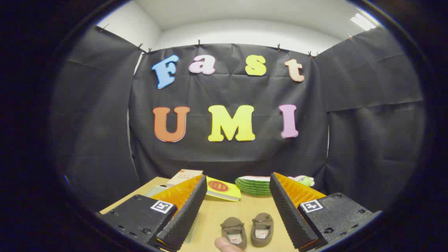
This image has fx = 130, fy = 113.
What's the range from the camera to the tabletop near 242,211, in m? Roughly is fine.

approximately 0.50 meters

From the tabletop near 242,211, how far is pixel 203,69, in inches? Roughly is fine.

approximately 48 inches

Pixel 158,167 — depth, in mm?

approximately 946 millimeters

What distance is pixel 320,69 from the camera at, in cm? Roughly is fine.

approximately 94 centimeters

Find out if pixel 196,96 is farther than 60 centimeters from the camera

yes

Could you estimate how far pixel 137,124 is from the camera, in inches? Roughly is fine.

approximately 38 inches

